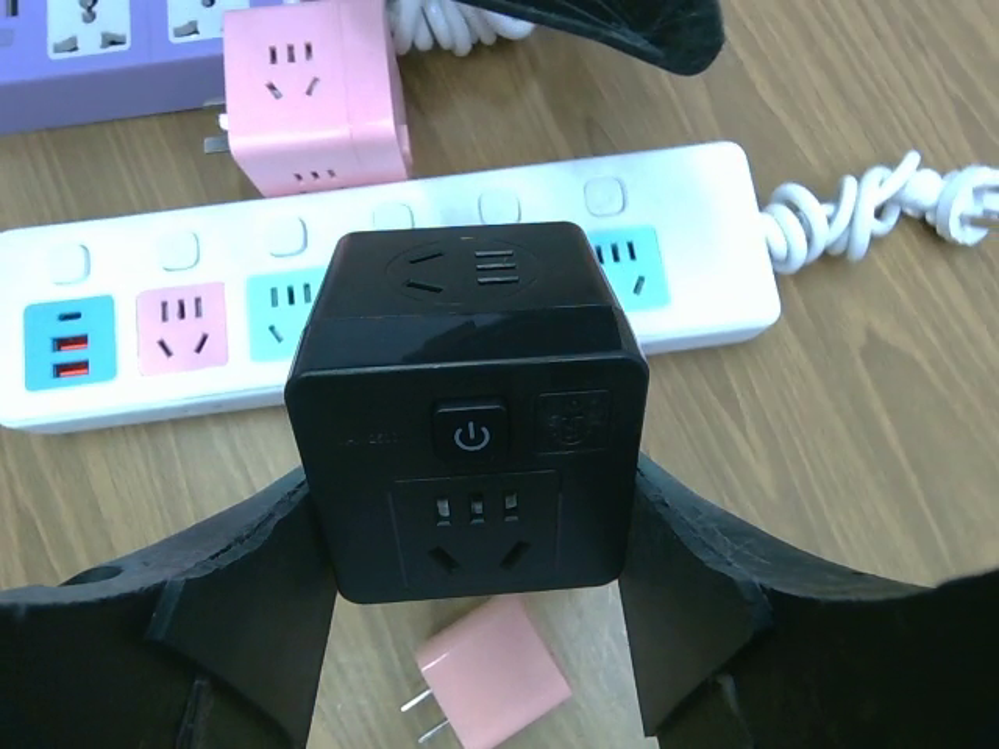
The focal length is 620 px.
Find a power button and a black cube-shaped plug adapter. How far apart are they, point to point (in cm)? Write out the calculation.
Power button: at (470, 428), depth ~ 10.2 cm
Black cube-shaped plug adapter: at (465, 389), depth ~ 9.8 cm
Gap across the image ~ 0.6 cm
Depth gap = 10.2 - 9.8 = 0.4 cm
Distance = sqrt(gap across the image**2 + depth gap**2) = sqrt(0.6**2 + 0.4**2) = 0.7 cm
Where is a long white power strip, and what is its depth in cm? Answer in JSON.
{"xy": [153, 315], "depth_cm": 23.1}
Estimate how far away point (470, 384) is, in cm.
9.8
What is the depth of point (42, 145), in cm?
27.8
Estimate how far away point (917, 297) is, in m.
0.269
